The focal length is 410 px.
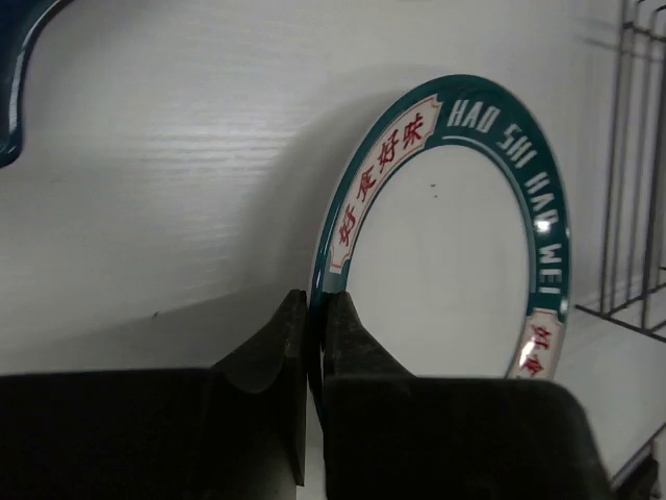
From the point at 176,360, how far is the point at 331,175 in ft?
0.299

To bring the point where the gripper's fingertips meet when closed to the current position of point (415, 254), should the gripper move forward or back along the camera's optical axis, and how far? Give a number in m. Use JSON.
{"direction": "forward", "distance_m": 0.046}

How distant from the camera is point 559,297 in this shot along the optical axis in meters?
0.244

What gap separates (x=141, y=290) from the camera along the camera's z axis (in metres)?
0.131

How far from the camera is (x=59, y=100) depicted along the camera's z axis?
0.372 feet

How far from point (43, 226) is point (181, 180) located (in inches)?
1.62

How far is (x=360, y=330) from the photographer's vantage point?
4.14 inches

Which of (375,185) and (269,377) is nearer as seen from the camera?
(269,377)

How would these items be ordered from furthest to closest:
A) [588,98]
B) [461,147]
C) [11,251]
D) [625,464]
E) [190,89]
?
[625,464] > [588,98] > [461,147] > [190,89] > [11,251]

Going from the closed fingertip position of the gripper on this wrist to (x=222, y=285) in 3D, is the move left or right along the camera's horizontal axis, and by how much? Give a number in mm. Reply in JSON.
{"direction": "left", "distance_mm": 35}

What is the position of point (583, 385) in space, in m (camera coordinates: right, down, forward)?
(0.199, 0.104, 0.325)

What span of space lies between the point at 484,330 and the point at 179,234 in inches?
6.92

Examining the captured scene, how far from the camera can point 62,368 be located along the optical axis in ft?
0.398

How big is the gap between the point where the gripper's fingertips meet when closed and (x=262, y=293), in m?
0.023

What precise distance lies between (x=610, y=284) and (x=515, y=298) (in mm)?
143

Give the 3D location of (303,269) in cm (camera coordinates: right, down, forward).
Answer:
(-1.3, 0.5, 16.5)

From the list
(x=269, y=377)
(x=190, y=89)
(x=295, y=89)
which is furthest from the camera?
(x=295, y=89)

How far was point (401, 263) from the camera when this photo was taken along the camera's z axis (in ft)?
0.626

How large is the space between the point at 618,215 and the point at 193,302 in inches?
13.08

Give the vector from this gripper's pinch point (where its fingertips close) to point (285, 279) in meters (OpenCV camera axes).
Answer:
(-0.014, -0.007, 0.011)

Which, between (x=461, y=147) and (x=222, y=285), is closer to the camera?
(x=222, y=285)

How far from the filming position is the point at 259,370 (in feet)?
0.262

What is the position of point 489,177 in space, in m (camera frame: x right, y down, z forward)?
(0.081, -0.042, 0.215)

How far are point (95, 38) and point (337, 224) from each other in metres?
0.092

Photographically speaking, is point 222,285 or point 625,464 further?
point 625,464

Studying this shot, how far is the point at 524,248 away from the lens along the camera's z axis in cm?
24.1

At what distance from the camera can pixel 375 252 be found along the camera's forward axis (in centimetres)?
18.1
